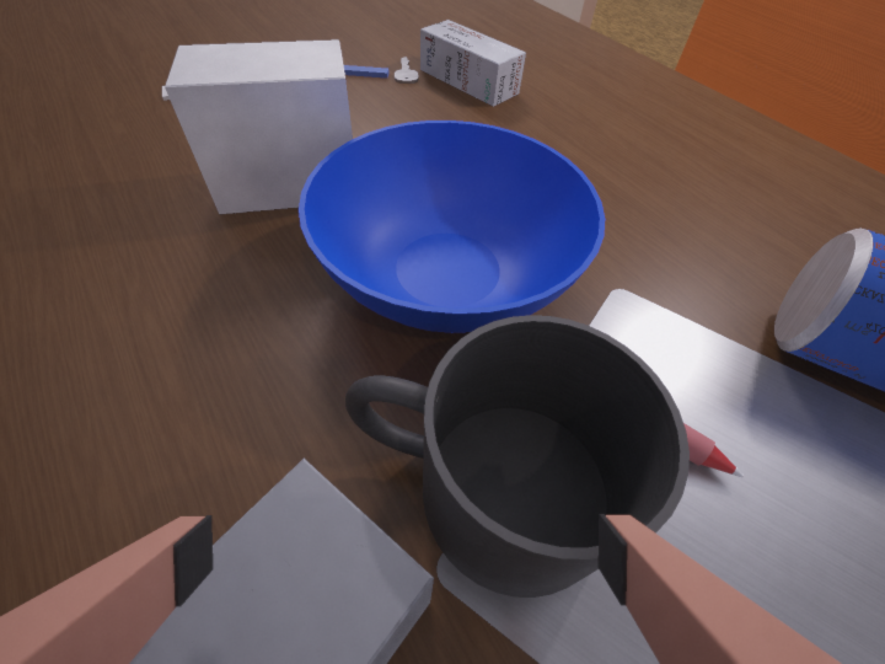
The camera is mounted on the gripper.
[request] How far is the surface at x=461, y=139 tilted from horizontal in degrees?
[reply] ~75 degrees
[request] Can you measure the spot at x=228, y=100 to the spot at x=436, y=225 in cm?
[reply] ~14.9 centimetres
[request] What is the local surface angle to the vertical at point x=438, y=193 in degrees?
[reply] ~44 degrees
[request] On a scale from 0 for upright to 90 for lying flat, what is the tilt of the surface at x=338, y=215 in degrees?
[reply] ~33 degrees
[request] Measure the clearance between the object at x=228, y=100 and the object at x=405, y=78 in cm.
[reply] ~14.5 centimetres
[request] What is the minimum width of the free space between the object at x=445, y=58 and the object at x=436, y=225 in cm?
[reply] ~14.8 centimetres
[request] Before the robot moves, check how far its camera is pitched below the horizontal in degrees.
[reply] ~53 degrees
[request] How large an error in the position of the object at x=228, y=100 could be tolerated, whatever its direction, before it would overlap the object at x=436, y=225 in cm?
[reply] ~1.2 centimetres
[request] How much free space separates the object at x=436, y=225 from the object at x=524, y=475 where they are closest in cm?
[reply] ~1.9 centimetres
